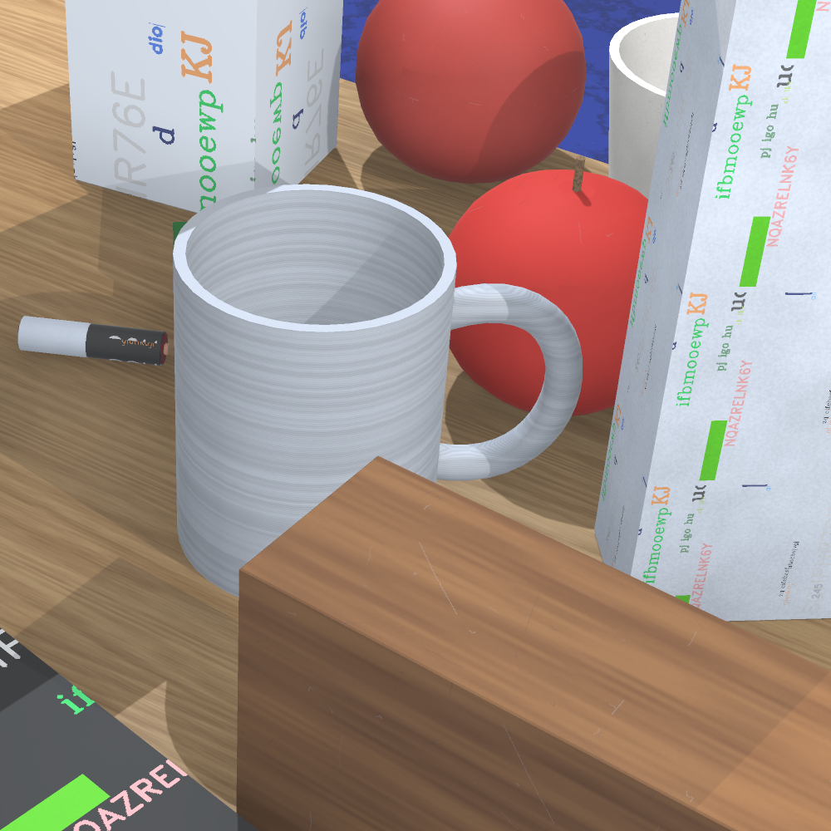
> Guess how far the mug at [328, 384] is from the lens. Measure in mm.
The depth is 417 mm.
> Measure how far the battery at [92, 341] and the mug at [328, 384] are from each other. Measure in mm.
143 mm
> Give me the depth of the battery at [92, 341]. Measure in mm.
Looks like 536 mm.
> Please tell me the depth of the point at [154, 402] as seen from the camera. Measure in mm.
Approximately 527 mm.
> Which object has the greater depth, the point at [489, 27] or the point at [587, 364]?
The point at [489, 27] is the more distant one.
> I want to know how far the point at [830, 573] is from the camera. Measure in mm.
The camera is 459 mm from the point at [830, 573].
> Straight-line distance, the point at [617, 491] to the point at [478, 618], in mm?
It's about 125 mm.
